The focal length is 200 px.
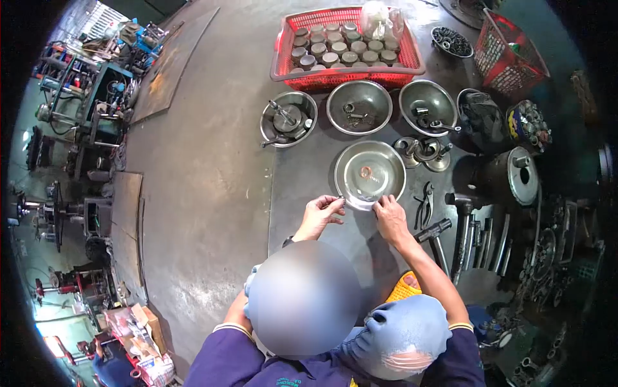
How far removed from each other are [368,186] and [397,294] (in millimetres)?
338

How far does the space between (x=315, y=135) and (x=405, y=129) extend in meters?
0.30

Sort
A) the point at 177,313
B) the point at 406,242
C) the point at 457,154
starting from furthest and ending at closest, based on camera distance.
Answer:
the point at 177,313 → the point at 457,154 → the point at 406,242

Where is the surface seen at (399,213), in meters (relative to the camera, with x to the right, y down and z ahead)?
(0.218, 0.046, 0.451)

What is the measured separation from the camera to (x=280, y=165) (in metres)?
0.64

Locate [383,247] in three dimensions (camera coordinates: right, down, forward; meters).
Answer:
(0.214, 0.155, 0.544)

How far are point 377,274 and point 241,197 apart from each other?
53.2 cm

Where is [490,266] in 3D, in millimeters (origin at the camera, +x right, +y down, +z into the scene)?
(623, 246, 434)

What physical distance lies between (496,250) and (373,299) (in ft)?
1.57

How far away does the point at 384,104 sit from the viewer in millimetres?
548

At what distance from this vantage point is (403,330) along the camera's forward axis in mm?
171

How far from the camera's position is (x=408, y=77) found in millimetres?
492

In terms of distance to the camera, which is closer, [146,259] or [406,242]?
[406,242]

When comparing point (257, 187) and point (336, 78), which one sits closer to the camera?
point (336, 78)

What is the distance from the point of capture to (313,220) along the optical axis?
41.4 cm

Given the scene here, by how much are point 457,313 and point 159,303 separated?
4.627 feet

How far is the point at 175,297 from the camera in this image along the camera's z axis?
765mm

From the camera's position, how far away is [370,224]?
560 millimetres

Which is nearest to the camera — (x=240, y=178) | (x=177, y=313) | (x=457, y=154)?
(x=457, y=154)

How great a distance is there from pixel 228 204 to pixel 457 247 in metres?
0.81

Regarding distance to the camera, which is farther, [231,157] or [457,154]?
[231,157]

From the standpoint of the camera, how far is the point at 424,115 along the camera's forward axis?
0.52 meters

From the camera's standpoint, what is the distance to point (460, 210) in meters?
0.48
